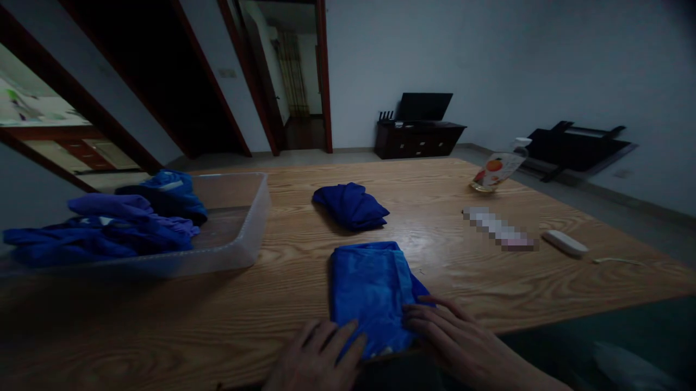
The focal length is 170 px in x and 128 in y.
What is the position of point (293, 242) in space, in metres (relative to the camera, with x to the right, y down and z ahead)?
(-0.123, 0.156, 0.407)

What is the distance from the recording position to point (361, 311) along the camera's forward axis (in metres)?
0.279

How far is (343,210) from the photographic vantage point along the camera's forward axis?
43.7 cm

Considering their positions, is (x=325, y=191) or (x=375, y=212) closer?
(x=375, y=212)

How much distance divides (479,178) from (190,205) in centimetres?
93.3

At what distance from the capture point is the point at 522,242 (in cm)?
42.3

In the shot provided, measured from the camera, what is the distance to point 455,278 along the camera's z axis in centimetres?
33.8

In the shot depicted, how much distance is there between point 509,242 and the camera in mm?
440

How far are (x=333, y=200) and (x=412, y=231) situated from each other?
23.8 centimetres

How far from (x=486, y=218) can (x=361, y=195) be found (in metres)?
0.371

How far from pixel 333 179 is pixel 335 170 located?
0.331 feet

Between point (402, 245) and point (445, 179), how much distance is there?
467 millimetres

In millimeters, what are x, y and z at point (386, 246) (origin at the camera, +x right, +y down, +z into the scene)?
(95, 156, 376)

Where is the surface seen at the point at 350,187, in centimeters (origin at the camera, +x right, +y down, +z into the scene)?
(1.8, -2.6, 49.3)

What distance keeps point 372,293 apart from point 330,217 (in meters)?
0.241

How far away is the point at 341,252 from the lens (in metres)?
0.335

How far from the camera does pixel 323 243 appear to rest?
403 mm

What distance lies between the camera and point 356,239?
0.416 metres

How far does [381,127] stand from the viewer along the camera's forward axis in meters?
2.321
